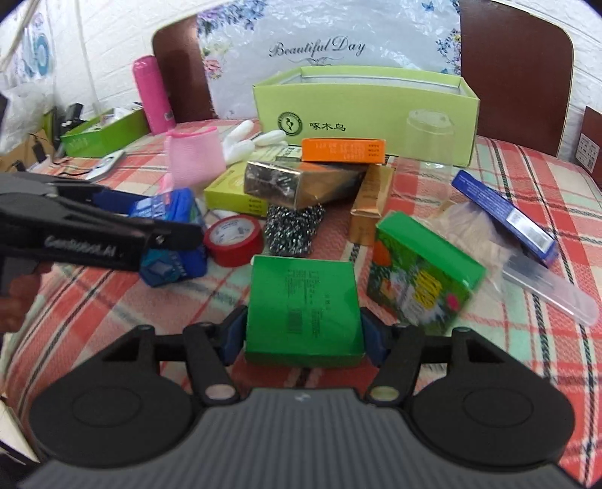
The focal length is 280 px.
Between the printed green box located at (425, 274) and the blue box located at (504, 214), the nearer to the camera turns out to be the printed green box.
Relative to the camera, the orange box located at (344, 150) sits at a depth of 8.2 inches.
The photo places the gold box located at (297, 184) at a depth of 5.9 inches.
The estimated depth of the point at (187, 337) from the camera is 3.2 inches.
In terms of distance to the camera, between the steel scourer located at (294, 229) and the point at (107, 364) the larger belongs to the steel scourer located at (294, 229).
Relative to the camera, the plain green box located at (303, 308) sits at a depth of 5.1 inches.
